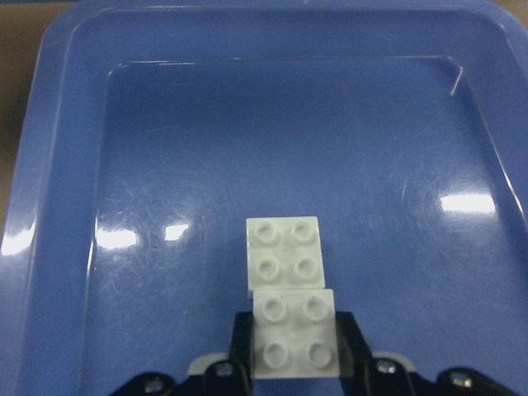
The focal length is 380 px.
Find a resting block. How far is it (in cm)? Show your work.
Pixel: (285, 253)
Endpoints: (246, 254), (320, 252)
Size in pixels = √((320 - 246)² + (254 - 252)²) = 74 px
Real size ≈ 3.2 cm
Depth = focal length · real size / size in pixels = 380 · 3.2 / 74 = 16.4 cm
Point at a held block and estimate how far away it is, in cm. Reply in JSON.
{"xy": [295, 333], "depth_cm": 14.7}
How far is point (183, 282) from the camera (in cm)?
17.5
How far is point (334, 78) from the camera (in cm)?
23.3
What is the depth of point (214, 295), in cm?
17.4
